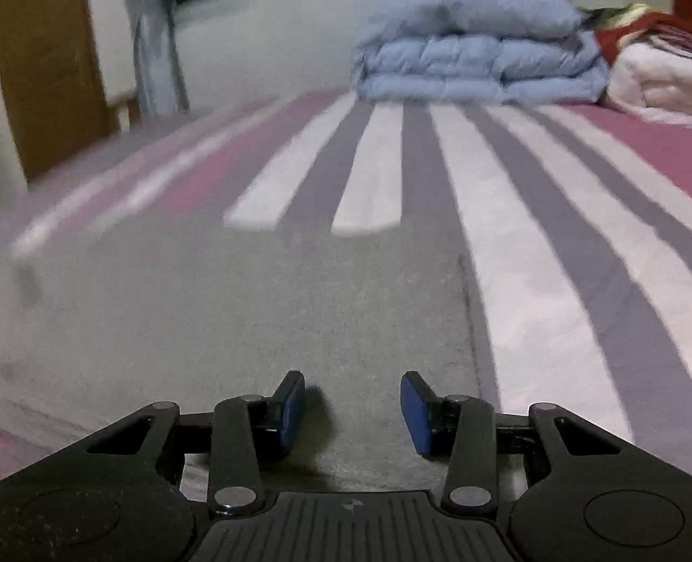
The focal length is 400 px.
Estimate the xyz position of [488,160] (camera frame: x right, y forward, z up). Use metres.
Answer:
(0.148, 0.385, 0.126)

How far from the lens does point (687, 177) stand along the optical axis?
1.108 ft

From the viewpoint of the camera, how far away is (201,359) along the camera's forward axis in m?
0.17

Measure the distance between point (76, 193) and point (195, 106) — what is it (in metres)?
1.26

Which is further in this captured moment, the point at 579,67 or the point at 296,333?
the point at 579,67

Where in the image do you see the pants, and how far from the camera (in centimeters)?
[246, 300], 20.3 centimeters

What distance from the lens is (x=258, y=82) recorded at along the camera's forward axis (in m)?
1.57

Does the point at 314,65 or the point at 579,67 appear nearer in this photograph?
the point at 579,67

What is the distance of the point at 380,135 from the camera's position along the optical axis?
0.51 m

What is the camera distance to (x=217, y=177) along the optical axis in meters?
0.46

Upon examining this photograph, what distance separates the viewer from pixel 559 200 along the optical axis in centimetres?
29.5

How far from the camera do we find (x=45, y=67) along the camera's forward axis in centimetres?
146.6

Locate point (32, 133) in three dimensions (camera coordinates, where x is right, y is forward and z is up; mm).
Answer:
(-1826, 1682, 863)

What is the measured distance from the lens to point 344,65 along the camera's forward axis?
1.51 meters

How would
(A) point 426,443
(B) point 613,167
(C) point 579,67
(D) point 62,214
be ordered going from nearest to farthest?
(A) point 426,443
(B) point 613,167
(D) point 62,214
(C) point 579,67

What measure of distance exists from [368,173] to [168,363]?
0.29 meters

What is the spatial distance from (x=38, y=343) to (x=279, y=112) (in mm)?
772

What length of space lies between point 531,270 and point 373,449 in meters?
0.15
